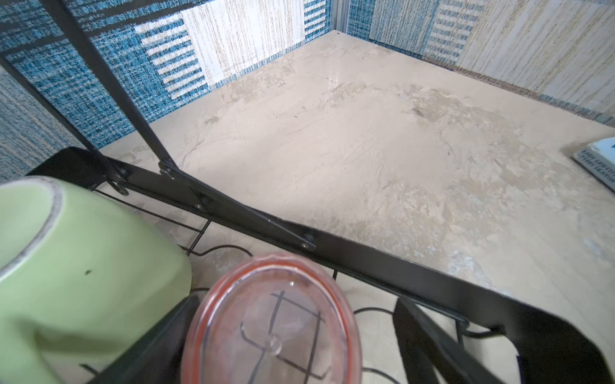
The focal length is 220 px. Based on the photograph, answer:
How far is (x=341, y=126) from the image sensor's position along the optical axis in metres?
0.31

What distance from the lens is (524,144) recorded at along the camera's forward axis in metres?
0.28

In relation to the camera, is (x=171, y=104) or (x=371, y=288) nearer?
(x=371, y=288)

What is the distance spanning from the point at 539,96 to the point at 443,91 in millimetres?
166

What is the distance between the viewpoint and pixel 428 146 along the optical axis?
0.28 meters

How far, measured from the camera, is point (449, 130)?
0.30 meters

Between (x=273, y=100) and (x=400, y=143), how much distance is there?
8.25 inches

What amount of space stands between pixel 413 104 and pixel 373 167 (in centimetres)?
14.8

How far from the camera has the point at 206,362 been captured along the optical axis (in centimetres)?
7.7

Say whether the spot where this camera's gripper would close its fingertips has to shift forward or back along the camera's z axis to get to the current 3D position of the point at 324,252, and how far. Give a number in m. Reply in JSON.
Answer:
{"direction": "forward", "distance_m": 0.073}

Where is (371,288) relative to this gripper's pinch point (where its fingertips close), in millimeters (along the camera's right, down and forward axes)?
(60, 27, 78)

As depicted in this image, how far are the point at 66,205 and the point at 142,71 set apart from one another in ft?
1.05

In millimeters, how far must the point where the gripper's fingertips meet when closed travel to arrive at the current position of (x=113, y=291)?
89

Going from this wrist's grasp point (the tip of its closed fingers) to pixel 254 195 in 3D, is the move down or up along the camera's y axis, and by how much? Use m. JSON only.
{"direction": "up", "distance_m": 0.041}

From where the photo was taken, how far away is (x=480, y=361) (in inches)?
5.93

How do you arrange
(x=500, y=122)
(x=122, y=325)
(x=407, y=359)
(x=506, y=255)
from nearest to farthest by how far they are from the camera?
(x=407, y=359) → (x=122, y=325) → (x=506, y=255) → (x=500, y=122)

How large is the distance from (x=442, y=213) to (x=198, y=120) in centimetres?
34.9

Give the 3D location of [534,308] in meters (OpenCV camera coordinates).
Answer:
(0.129, 0.062, 0.117)

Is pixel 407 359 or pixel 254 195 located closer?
pixel 407 359

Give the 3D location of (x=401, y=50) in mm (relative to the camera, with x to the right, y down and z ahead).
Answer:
(232, -282, 475)

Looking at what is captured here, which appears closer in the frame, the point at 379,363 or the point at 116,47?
the point at 379,363

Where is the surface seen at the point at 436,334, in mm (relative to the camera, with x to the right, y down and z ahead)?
(47, 47, 73)

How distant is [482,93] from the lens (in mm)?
342

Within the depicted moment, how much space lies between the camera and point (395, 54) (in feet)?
1.40

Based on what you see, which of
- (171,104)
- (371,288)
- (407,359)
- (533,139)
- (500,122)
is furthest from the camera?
(171,104)

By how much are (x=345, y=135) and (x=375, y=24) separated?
0.34 m

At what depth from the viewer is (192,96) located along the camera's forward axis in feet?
1.30
